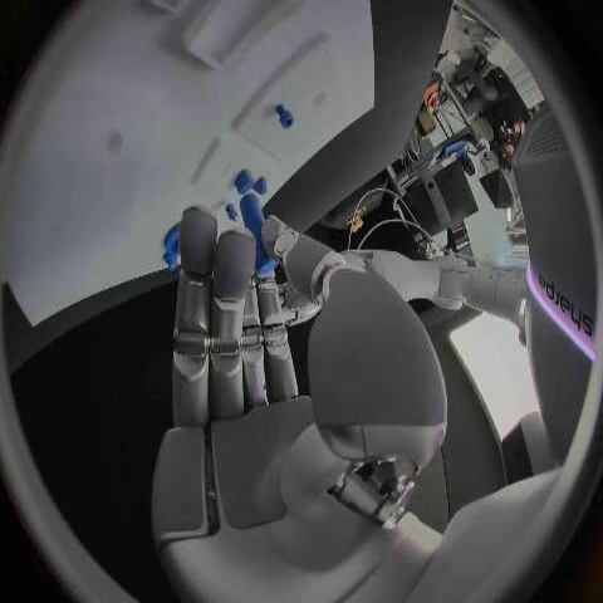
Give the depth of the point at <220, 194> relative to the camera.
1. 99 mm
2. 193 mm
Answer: 2
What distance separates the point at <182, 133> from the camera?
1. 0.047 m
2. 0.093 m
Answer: 2
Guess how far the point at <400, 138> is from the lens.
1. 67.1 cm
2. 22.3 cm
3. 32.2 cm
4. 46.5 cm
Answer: 3
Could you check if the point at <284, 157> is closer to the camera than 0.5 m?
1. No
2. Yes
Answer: 2
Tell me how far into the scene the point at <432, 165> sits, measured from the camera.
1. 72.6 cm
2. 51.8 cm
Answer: 1
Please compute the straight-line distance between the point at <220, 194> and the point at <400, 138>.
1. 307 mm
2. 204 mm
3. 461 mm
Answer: 3
